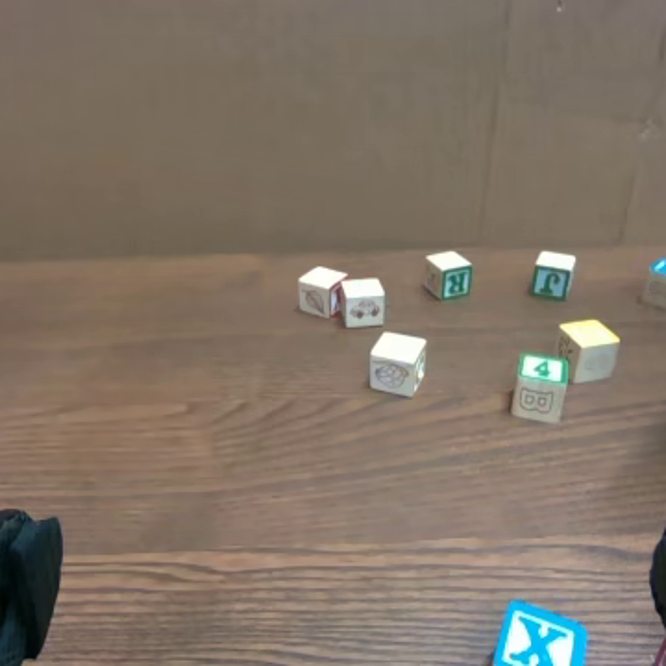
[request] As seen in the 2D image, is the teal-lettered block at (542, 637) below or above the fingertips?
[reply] In the 2D image, the teal-lettered block at (542, 637) is below the fingertips.
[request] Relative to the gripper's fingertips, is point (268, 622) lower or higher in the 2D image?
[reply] Point (268, 622) is lower in the 2D image.
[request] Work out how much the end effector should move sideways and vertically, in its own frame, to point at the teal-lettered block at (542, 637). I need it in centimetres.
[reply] Shift 7.9 centimetres right and 12.7 centimetres down.
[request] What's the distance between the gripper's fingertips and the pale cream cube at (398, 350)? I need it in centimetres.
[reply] 30.4 centimetres away.
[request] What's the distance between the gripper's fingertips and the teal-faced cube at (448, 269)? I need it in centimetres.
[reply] 43.0 centimetres away.
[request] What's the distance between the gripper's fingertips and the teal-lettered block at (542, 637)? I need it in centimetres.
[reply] 16.9 centimetres away.
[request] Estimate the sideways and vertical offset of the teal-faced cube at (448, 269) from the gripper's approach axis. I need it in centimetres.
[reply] Move 9.6 centimetres right and 10.0 centimetres down.
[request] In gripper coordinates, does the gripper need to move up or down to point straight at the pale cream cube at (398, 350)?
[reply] Move the gripper down.
